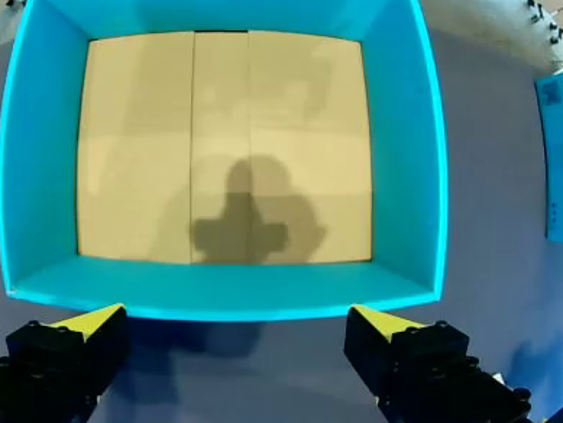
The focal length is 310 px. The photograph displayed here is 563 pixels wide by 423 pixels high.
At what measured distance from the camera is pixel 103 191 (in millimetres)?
313

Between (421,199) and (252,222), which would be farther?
(252,222)

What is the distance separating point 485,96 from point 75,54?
586 millimetres

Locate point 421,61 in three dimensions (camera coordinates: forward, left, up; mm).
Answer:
(225, -128, 127)

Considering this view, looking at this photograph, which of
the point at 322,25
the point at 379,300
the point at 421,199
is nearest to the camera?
the point at 379,300

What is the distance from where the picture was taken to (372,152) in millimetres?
350

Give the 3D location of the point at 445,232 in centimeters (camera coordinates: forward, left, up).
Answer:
(22.8, -13.6, -1.9)

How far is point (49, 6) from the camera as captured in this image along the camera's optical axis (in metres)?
0.192

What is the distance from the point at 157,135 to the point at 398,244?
0.944 ft

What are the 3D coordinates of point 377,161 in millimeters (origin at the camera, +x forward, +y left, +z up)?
(341, -112, 56)

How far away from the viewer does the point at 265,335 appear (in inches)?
13.90

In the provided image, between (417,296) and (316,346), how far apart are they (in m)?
0.183

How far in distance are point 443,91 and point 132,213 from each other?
44.3 centimetres

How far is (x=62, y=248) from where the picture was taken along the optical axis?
0.276 meters

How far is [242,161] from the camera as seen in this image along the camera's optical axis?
0.335 metres

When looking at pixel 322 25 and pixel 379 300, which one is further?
pixel 322 25

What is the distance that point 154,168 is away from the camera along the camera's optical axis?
32.1cm

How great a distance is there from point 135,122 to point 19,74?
15.2 centimetres

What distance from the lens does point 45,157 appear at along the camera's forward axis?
0.239 metres

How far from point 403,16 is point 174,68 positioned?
26.0cm

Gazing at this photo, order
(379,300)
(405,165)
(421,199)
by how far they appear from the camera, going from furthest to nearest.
(405,165) → (421,199) → (379,300)

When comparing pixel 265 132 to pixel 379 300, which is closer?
pixel 379 300

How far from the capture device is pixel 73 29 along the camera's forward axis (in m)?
0.250
